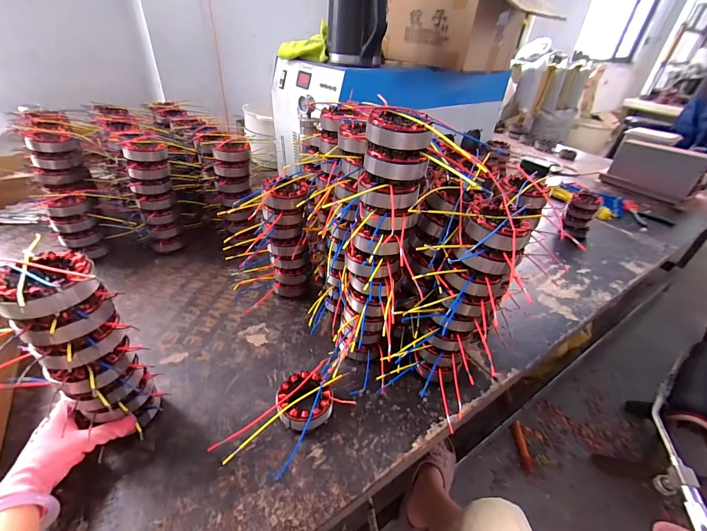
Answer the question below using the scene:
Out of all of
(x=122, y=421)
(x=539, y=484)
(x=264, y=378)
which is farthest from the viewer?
(x=539, y=484)

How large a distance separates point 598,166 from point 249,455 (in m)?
1.949

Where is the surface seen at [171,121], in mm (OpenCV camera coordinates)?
(-494, -390, 884)

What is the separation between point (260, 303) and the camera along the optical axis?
0.715 metres

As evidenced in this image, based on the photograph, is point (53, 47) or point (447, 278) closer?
point (447, 278)

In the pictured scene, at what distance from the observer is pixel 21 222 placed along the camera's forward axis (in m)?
0.889

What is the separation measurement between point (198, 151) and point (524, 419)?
1.315 meters

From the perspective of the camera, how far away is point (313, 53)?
90.3cm

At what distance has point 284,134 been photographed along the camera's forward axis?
1057 millimetres

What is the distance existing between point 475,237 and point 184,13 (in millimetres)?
1419

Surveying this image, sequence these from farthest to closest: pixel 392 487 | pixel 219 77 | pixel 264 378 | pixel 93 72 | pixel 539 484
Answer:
pixel 93 72
pixel 219 77
pixel 539 484
pixel 392 487
pixel 264 378

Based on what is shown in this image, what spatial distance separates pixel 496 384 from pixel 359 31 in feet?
2.793

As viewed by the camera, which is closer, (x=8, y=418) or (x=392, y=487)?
(x=8, y=418)

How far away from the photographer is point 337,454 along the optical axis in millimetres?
475

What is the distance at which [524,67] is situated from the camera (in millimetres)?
2247

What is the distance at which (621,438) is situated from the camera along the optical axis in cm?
103.9

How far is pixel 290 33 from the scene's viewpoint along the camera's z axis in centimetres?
147.2

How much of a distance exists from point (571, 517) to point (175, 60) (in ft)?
6.514

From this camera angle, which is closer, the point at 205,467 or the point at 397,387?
the point at 205,467

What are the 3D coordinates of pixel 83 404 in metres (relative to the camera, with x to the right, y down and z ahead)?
(-0.339, 0.175, 0.409)

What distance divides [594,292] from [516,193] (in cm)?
45.7

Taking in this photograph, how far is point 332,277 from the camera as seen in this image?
650mm

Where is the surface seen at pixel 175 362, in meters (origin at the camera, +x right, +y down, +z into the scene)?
(-0.315, 0.172, 0.577)
